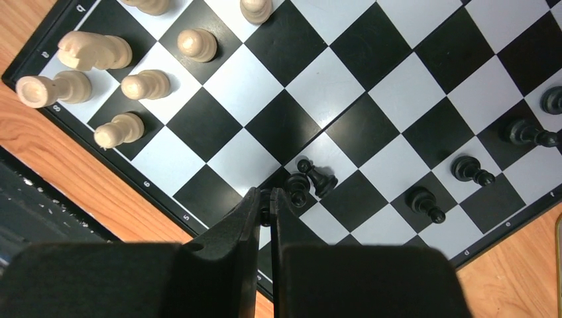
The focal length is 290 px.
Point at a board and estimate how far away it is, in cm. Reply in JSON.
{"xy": [377, 87], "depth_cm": 15.5}
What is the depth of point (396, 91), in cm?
15.6
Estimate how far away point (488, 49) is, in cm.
15.0
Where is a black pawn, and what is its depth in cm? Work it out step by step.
Location: (325, 182)
Edge pixels: (302, 159), (330, 191)
Apparent size = sqrt((330 - 302)**2 + (191 - 159)**2) = 43 px
Physical size ~ 2.3 cm
Depth = focal length * physical size / apparent size = 290 * 2.3 / 43 = 15.5 cm
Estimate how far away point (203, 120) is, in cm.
16.0
